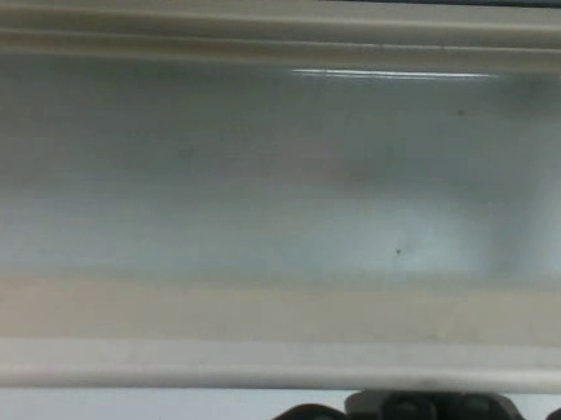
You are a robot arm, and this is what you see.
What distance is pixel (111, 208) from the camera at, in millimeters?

~369 mm

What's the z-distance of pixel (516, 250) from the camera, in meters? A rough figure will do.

~0.37 m

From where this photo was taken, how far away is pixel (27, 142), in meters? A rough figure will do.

~0.38 m

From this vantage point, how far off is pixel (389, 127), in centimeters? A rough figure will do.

~39 cm

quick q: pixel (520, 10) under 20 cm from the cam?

no

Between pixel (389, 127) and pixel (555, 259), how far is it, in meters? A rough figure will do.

~0.10 m

